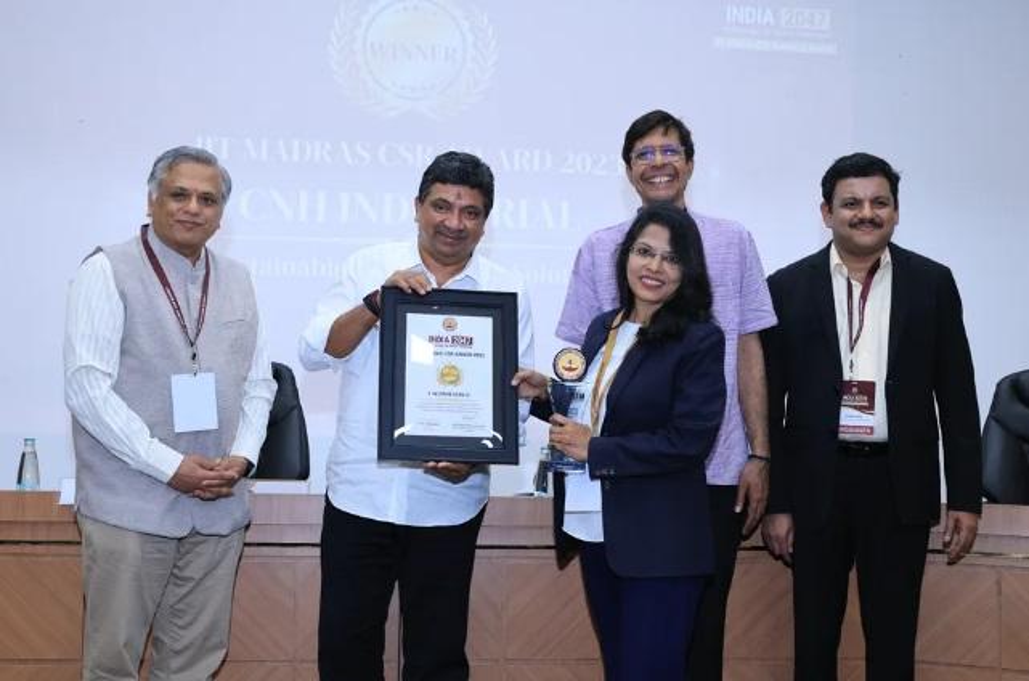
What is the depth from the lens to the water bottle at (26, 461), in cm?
361.1
